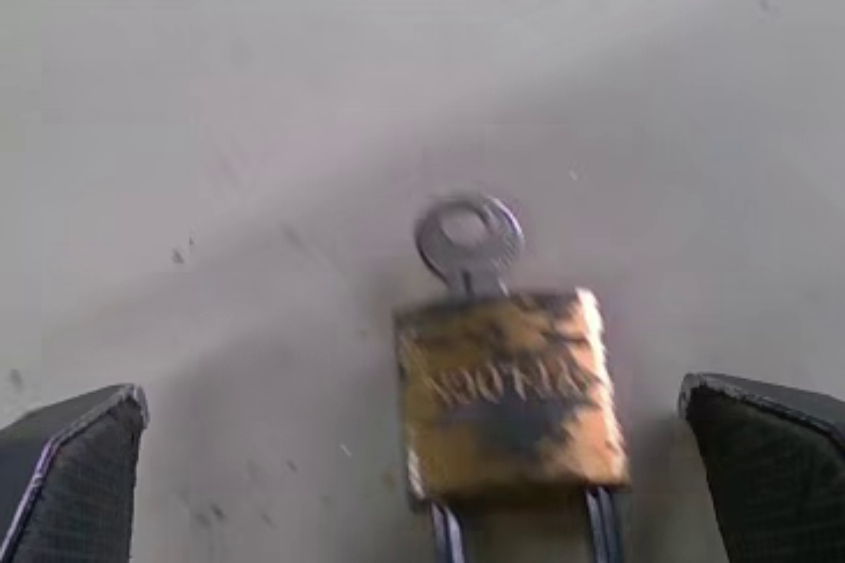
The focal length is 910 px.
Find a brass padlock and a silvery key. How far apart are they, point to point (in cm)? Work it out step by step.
Brass padlock: pixel (511, 425), depth ≈ 9.7 cm
Silvery key: pixel (469, 248), depth ≈ 11.3 cm
Gap across the image ≈ 2.1 cm
Depth gap = 11.3 − 9.7 = 1.6 cm
Distance = √(gap across the image² + depth gap²) = √(2.1² + 1.6²) = 2.6 cm
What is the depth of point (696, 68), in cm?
12.0
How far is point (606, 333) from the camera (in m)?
0.107
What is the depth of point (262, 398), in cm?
11.2
